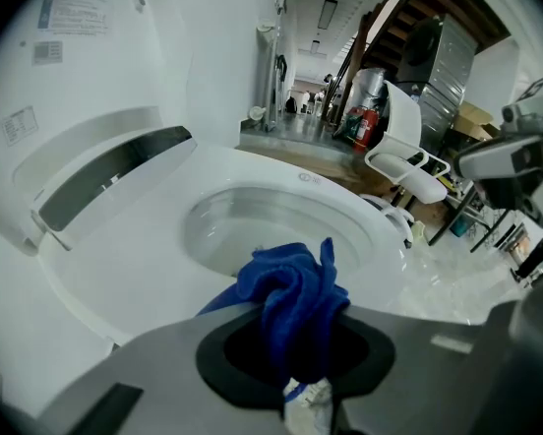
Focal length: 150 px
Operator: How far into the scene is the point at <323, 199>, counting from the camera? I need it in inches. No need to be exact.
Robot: 11 inches.
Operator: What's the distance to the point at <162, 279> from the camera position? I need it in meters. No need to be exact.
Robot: 0.12 meters.
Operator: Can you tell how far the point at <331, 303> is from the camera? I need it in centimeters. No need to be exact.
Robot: 8 centimeters.
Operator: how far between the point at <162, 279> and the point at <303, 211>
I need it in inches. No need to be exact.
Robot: 11 inches.
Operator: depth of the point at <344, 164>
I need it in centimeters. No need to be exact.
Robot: 115 centimeters.
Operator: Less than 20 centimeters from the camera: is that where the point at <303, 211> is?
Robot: Nope.
